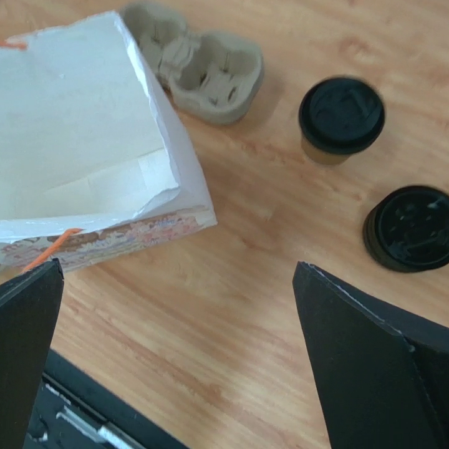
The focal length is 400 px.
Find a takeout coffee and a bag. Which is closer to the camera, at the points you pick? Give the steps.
Takeout coffee: at (341, 116), depth: about 42.1 cm
Bag: at (19, 149), depth: about 37.3 cm
Depths: 37.3 < 42.1
Answer: bag
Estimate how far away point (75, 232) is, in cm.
24.6
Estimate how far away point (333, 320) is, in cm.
11.1
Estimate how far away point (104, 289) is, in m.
0.532
